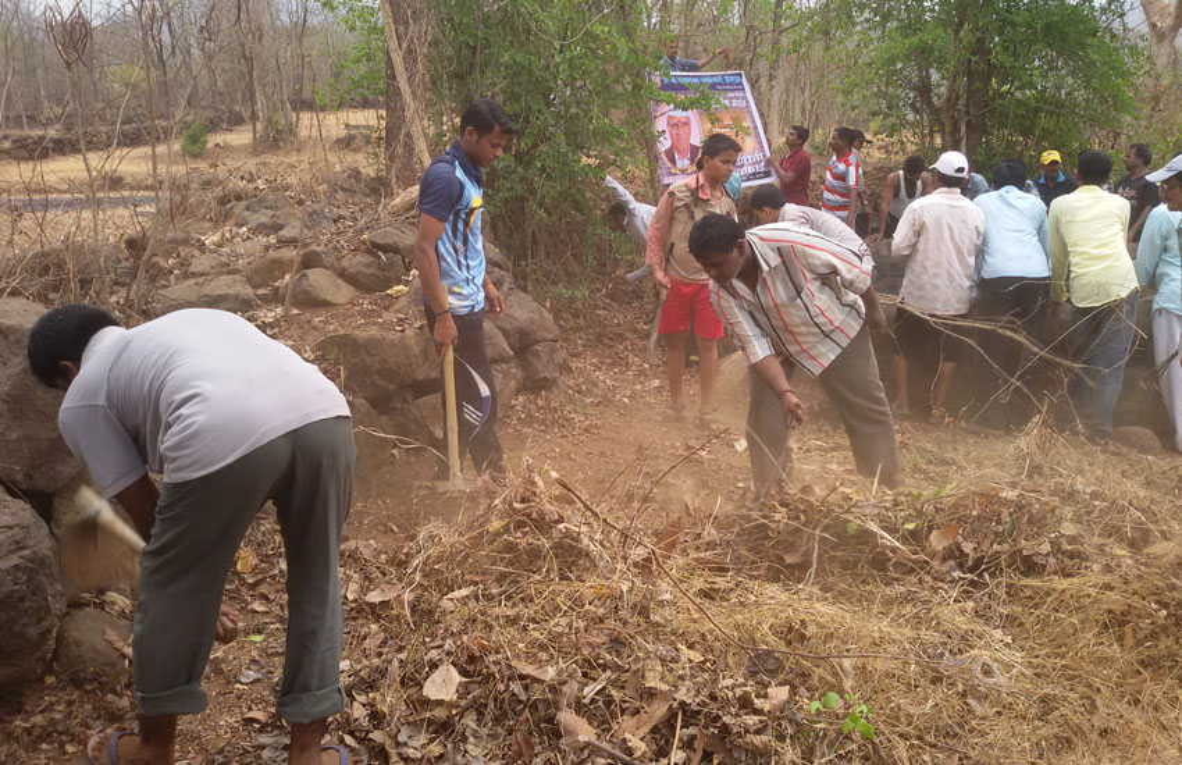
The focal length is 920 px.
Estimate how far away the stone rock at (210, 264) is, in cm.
638.7
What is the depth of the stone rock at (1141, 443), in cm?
640.6
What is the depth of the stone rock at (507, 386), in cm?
639.6
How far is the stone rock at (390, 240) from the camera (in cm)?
680.1
